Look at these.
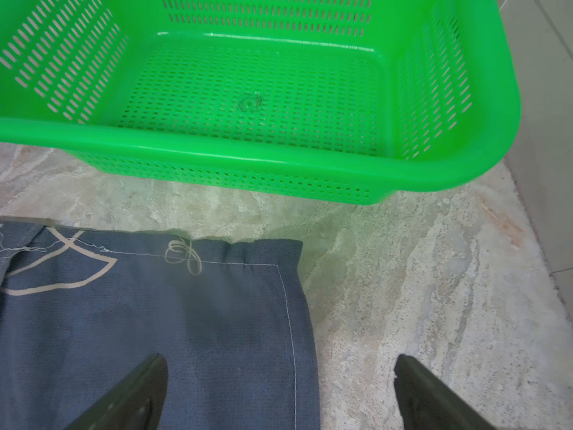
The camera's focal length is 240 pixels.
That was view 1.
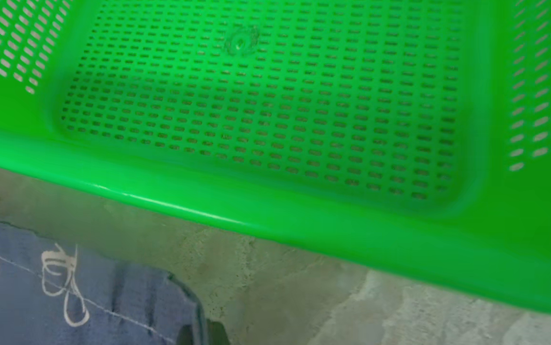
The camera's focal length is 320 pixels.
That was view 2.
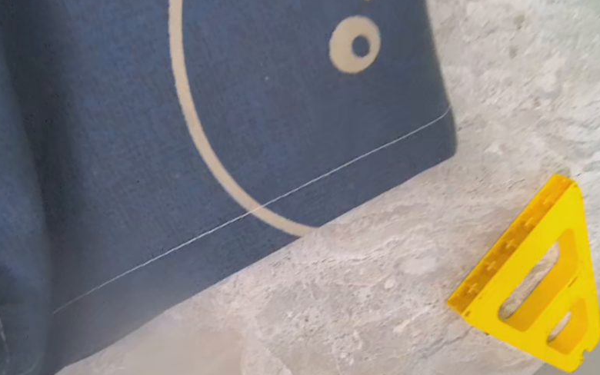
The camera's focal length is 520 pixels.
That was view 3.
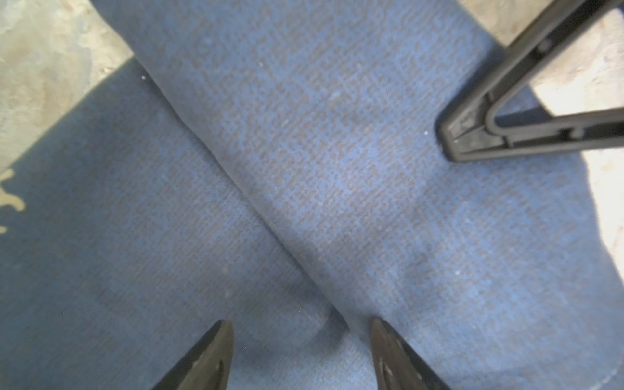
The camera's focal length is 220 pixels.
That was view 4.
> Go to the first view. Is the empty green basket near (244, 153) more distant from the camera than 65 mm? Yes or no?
yes
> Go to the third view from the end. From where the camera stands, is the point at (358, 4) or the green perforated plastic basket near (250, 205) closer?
The green perforated plastic basket near (250, 205), I think.
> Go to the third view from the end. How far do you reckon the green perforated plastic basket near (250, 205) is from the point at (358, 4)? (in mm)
187 mm
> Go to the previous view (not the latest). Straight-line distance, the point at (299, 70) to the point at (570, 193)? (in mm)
roughly 180 mm
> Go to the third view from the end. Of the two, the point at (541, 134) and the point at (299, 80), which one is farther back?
That's the point at (299, 80).
